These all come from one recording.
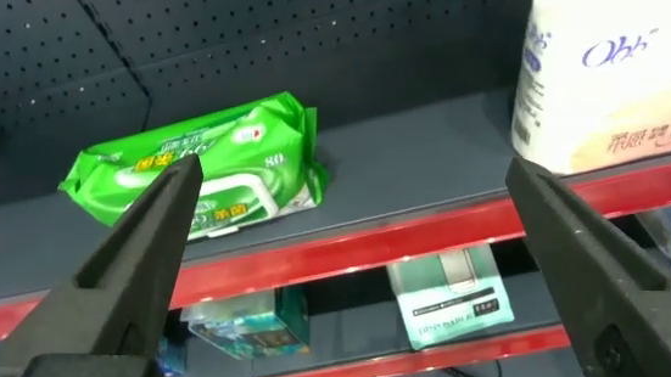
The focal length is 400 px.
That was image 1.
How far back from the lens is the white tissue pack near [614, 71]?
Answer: Around 271 millimeters
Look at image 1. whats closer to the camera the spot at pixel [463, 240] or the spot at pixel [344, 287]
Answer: The spot at pixel [463, 240]
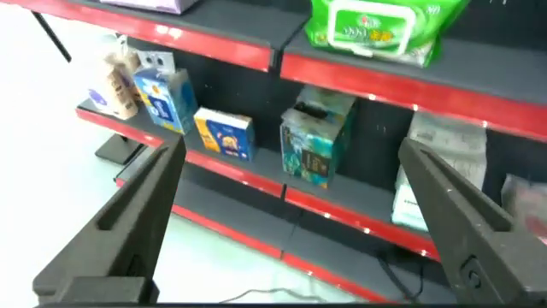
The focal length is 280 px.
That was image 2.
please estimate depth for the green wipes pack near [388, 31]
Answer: Around 392 millimeters
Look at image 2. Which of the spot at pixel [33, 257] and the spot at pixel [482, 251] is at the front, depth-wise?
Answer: The spot at pixel [482, 251]
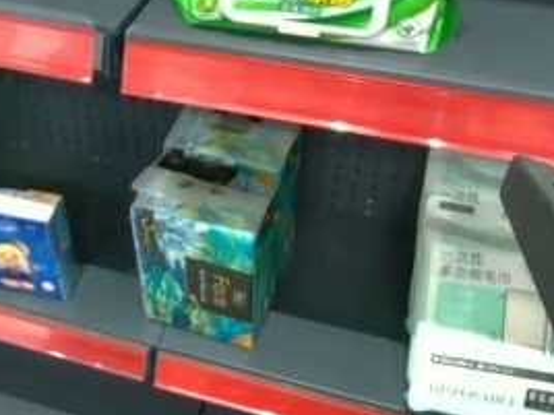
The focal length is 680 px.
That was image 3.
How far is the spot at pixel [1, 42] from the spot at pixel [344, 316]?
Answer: Around 492 millimeters
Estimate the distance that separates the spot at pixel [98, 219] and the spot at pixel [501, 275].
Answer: Around 484 millimeters
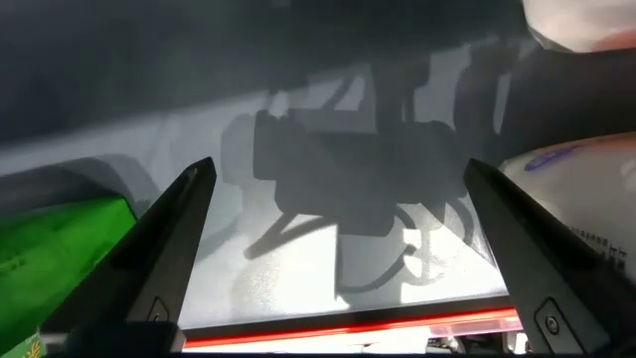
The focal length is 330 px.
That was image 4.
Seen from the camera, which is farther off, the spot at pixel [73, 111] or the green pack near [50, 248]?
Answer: The spot at pixel [73, 111]
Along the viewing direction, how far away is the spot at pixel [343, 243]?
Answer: Around 186 millimeters
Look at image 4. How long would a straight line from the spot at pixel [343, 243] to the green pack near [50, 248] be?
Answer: Around 143 millimeters
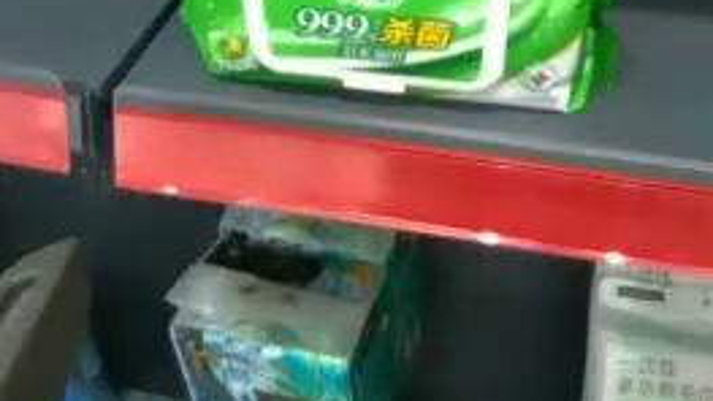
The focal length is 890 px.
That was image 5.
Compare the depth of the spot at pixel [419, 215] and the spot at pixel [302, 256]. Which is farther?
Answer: The spot at pixel [302, 256]
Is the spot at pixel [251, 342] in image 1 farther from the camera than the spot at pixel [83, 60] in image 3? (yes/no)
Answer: Yes
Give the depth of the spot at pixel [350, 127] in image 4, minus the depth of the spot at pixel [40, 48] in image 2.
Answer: -1407 millimeters
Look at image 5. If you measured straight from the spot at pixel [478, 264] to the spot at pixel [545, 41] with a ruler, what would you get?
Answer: Around 481 millimeters
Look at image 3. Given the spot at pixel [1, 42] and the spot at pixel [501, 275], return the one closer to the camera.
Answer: The spot at pixel [1, 42]
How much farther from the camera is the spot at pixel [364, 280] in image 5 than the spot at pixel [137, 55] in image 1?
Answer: 93 millimeters
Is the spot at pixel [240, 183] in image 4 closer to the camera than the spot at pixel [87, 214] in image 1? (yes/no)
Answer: Yes
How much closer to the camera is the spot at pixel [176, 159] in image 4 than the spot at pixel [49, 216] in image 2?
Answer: 1030 millimeters
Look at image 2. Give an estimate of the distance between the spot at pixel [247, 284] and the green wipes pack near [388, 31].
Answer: Around 942 millimeters
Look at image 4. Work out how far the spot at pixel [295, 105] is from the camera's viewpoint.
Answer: Around 183 millimeters
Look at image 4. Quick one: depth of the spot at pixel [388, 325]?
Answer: Around 187 millimeters
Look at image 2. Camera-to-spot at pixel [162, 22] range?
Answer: Around 533 millimeters
